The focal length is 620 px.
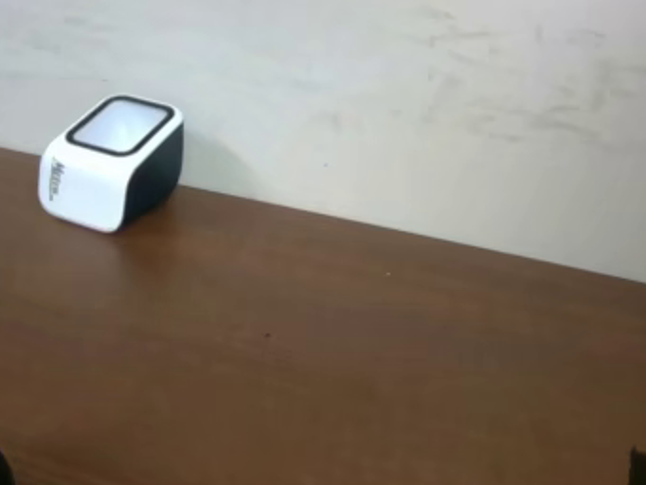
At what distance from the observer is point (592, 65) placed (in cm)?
54.6

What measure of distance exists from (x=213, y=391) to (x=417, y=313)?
7.53 inches

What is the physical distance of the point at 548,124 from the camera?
22.56 inches

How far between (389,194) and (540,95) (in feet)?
0.545

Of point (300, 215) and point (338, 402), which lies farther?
point (300, 215)

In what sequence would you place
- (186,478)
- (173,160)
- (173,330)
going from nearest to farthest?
(186,478) < (173,330) < (173,160)

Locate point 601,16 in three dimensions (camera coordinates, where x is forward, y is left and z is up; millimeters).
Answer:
(529, -233, 190)

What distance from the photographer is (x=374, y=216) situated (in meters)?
0.641

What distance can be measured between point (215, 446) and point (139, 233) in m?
0.267

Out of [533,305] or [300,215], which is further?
[300,215]

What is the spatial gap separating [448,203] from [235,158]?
221mm

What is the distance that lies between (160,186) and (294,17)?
19.9 cm

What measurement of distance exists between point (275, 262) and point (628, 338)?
0.990ft

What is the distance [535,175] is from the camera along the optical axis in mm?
595

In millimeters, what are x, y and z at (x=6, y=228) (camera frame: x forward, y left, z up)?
(516, 271, 12)

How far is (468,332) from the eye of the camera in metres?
0.483

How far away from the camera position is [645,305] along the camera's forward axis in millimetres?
574

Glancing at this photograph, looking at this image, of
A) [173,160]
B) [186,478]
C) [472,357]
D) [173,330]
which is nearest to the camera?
[186,478]

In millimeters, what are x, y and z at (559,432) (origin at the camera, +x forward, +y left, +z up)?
(391, -150, -121)

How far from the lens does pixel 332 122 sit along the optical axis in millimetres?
606

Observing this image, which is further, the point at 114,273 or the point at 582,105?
the point at 582,105

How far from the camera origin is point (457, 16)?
1.798 ft

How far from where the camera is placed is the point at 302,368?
1.334 ft
